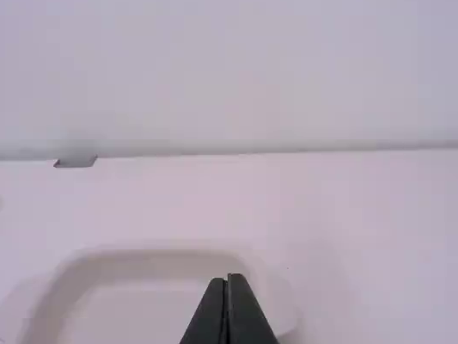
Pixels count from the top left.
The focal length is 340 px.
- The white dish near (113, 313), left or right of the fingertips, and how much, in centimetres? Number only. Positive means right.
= -10.6
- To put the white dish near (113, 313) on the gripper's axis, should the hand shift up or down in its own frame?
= down
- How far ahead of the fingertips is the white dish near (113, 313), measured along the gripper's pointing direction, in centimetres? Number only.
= 15.1
